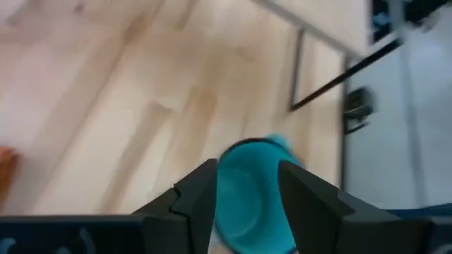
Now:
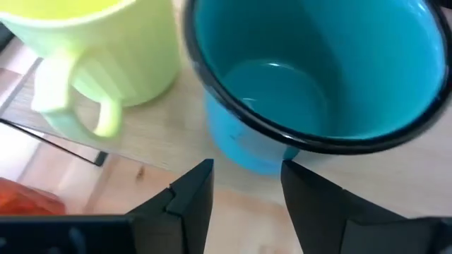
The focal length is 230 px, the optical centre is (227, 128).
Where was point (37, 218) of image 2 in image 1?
on the gripper
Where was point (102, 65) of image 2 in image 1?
out of view
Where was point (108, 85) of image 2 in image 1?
out of view
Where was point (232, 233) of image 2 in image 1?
[167, 67]
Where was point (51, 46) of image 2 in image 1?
out of view
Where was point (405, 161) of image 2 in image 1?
out of view
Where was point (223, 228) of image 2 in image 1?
[159, 62]
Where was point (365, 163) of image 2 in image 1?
out of view
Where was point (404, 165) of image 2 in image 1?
out of view
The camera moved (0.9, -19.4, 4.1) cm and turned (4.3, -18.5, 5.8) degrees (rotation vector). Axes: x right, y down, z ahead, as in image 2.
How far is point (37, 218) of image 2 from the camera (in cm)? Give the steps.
In image 1: it moves with the camera, so can't triangulate
Depth: about 3.5 cm
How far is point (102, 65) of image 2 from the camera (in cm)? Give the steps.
In image 1: out of view, so can't triangulate
Depth: about 11.1 cm
